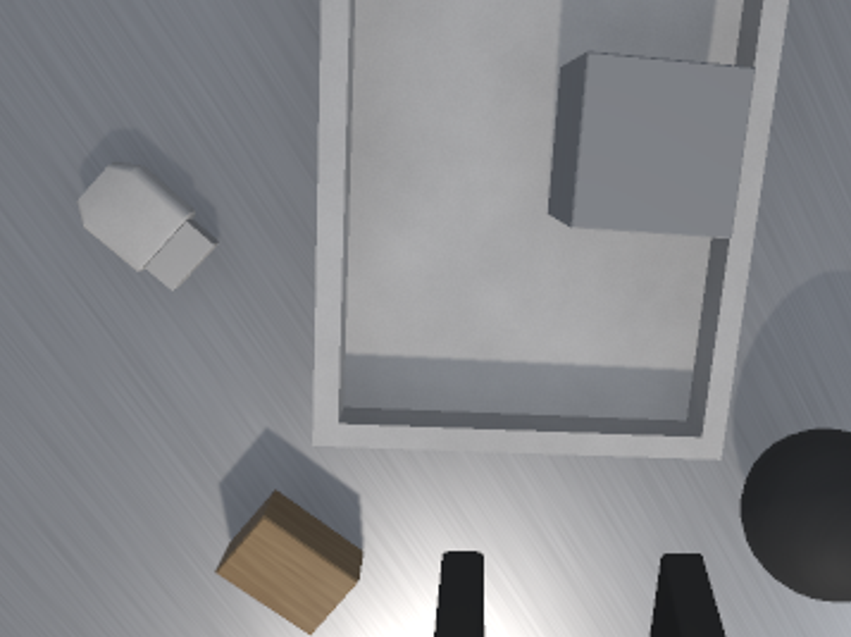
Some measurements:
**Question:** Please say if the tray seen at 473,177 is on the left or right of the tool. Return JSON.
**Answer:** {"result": "left"}

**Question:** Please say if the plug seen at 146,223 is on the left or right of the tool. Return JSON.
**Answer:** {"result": "left"}

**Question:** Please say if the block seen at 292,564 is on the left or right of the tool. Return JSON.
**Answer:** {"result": "left"}

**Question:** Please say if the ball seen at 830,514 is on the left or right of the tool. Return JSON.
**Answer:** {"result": "right"}

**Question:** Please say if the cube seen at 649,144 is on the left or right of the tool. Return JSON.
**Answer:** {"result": "right"}

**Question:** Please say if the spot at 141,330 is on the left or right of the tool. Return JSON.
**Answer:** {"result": "left"}

